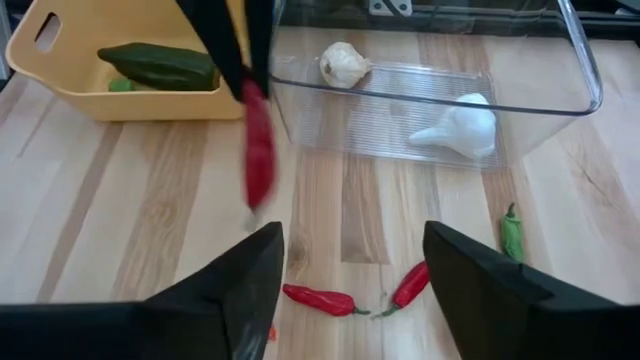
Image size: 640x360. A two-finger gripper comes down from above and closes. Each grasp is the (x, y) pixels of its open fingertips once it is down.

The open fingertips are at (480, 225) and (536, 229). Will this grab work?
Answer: Yes

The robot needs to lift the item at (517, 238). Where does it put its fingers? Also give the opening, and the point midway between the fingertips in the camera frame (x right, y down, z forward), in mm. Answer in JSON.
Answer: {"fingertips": [[482, 226], [535, 230]], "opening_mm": 46, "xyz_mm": [158, 40, 276]}

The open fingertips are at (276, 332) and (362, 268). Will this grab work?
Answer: No

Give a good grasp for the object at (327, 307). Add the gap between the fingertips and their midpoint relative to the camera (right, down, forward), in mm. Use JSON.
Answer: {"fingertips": [[270, 288], [374, 309]], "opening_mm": 80, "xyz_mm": [-1, 89, 247]}

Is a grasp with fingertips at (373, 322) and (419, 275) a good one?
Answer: No

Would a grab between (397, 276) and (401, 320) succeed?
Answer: No

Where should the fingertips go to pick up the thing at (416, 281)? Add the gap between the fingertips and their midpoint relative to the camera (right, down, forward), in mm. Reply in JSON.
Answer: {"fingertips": [[388, 273], [424, 309]], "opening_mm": 37, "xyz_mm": [64, 84, 251]}

